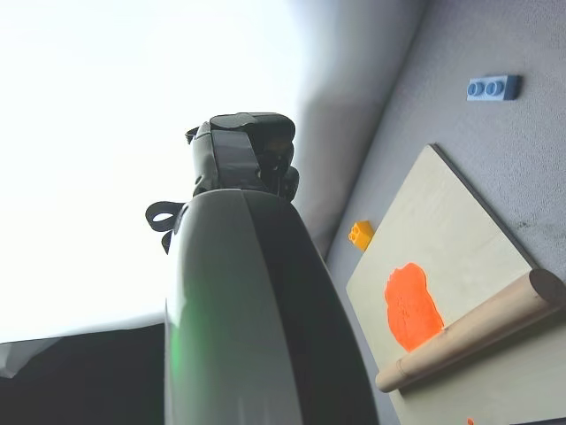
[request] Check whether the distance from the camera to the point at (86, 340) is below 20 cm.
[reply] nope
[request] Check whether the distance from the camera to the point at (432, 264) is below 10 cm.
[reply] nope
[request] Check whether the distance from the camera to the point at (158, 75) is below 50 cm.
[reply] yep
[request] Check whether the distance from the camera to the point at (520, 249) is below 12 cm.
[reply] nope
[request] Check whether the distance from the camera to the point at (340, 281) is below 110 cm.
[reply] yep
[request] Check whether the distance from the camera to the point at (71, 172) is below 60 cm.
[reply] yep
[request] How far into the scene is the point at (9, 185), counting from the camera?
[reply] It's roughly 29.5 cm from the lens.
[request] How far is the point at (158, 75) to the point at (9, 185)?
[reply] That's roughly 21.3 cm.
